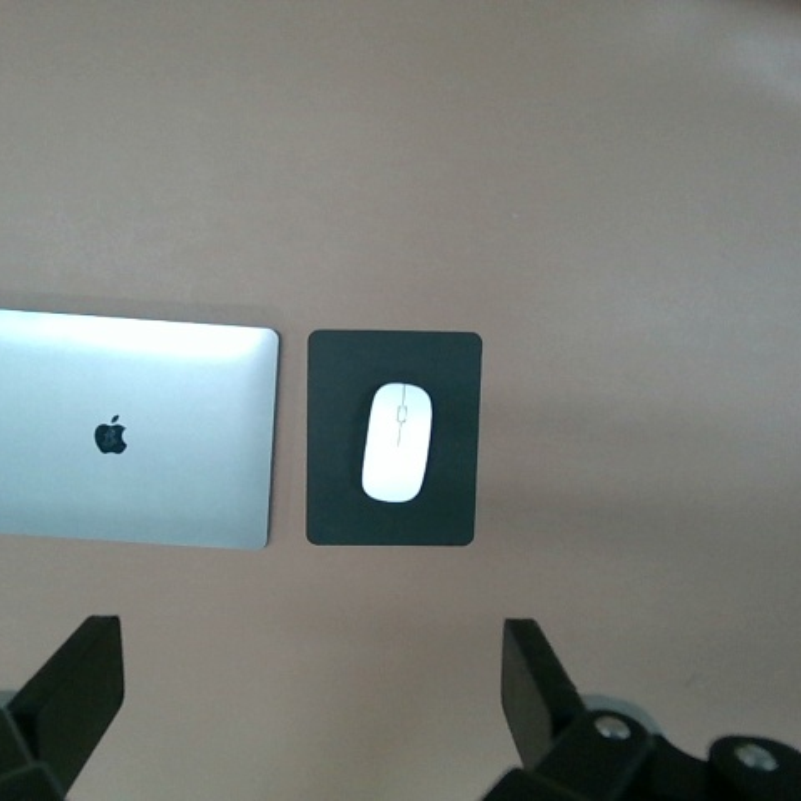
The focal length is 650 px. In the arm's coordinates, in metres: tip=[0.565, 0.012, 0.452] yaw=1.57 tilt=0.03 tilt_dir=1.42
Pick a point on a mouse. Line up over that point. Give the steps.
Mouse: pixel (401, 413)
Where the gripper would land: (325, 429)
Error right in the picture ≈ 0.070 m
Error up in the picture ≈ 0.016 m
Picture right, in the arm's axes = (cos(yaw), sin(yaw)) = (cos(1.57), sin(1.57)) = (0.001, 1.000)
Picture up, in the arm's axes = (-sin(yaw), cos(yaw)) = (-1.000, 0.001)
Move = error right * picture right + error up * picture up = 0.070 * (0.001, 1.000) + 0.016 * (-1.000, 0.001) = (-0.016, 0.070) m
New position = tip + move = (0.565, 0.012) + (-0.016, 0.070) = (0.549, 0.082) m
Length of the move = sqrt((-0.016)^2 + 0.070^2) = 0.072 m
Already lined up (within 0.02 m)? 0.072 >= 0.02, so no
